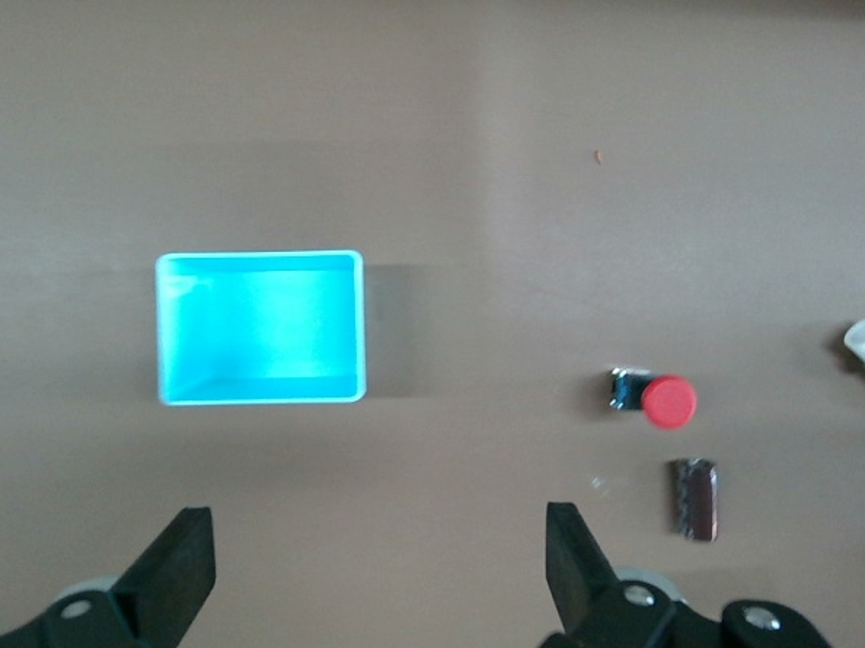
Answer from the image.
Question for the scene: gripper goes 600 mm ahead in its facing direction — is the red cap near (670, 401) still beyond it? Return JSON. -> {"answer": false}
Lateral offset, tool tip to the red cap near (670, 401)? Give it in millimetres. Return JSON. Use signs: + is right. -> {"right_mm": 190}
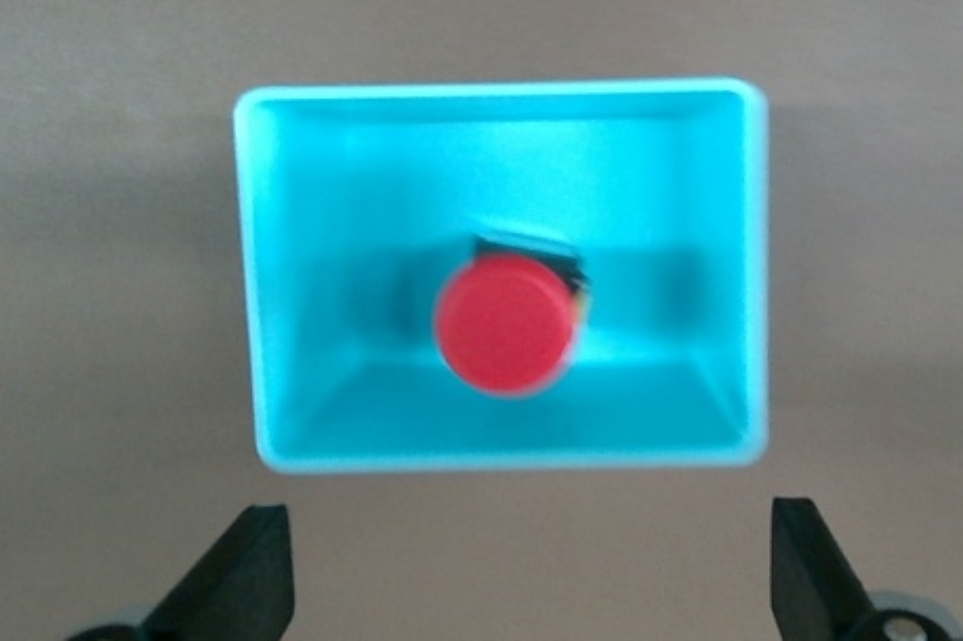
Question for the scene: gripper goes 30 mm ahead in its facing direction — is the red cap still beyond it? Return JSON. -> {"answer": true}
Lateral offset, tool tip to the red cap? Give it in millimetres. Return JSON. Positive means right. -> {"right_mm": -12}
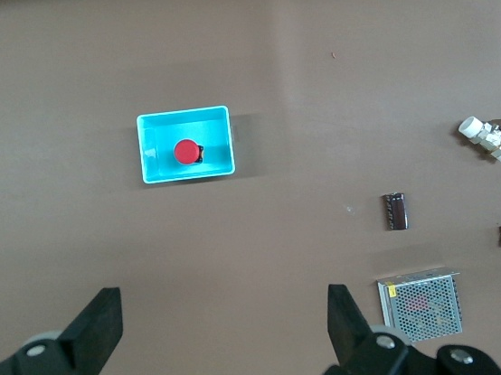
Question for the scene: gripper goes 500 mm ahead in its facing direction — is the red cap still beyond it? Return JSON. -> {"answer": false}
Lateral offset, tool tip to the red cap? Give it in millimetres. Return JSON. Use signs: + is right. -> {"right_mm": -86}
